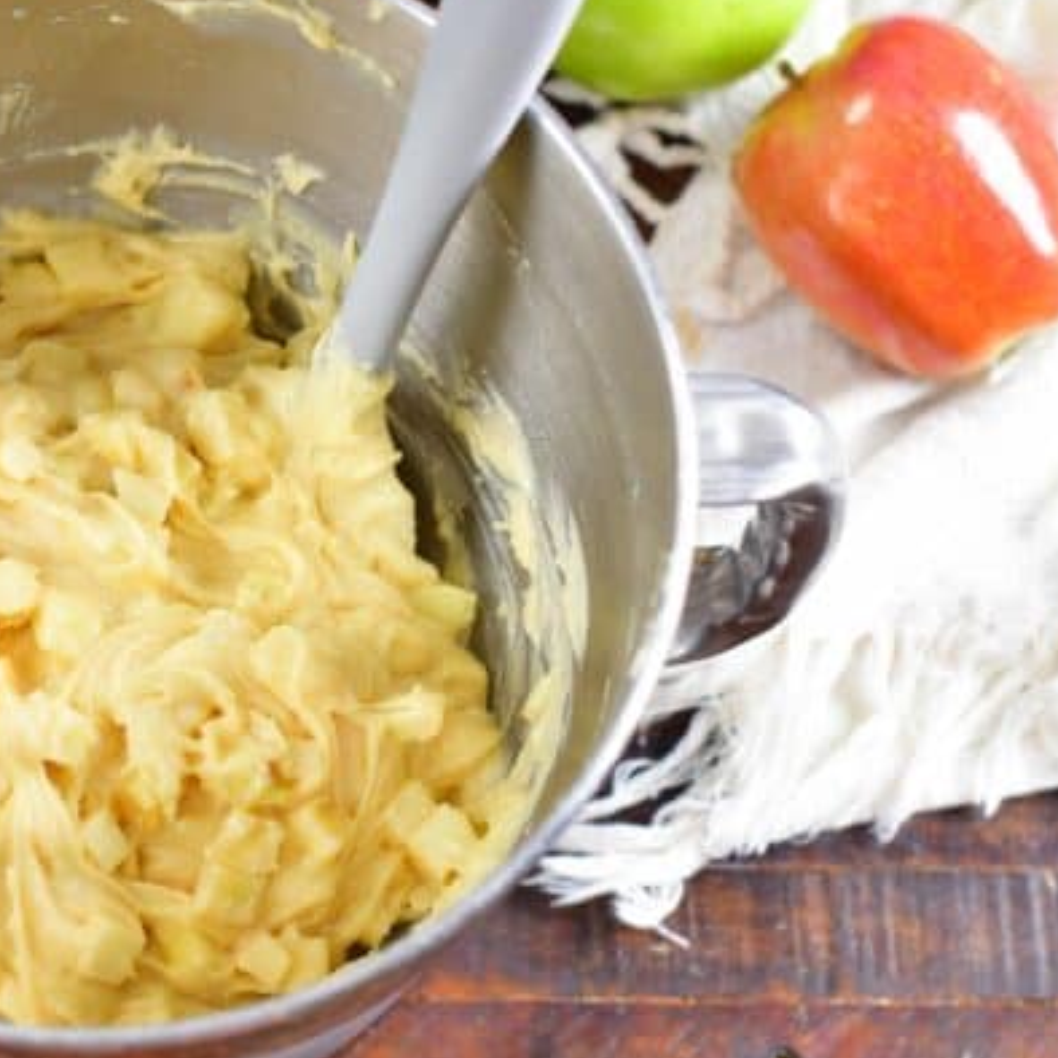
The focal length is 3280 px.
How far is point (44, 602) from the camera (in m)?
0.645
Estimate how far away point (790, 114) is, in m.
0.702
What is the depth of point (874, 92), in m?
0.693
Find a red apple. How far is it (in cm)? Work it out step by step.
Pixel: (917, 197)
Opposite edges: (809, 71), (1029, 328)
Span in the image = sqrt((1029 - 809)^2 + (328 - 71)^2) = 338 px
Real span ≈ 7.2 cm
Depth = focal length * real span / span in the image = 3280 * 7.2 / 338 = 69.9 cm
